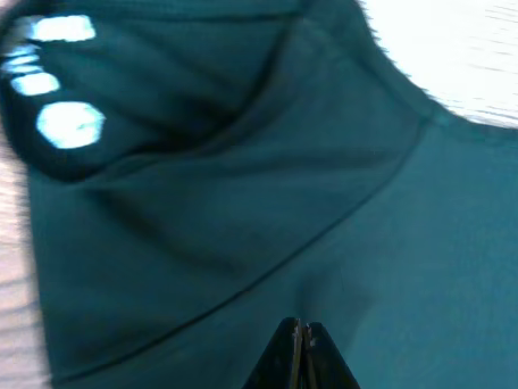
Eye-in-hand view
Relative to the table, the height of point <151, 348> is 0.000 meters.
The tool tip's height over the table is 0.071 meters.
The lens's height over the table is 0.157 meters.
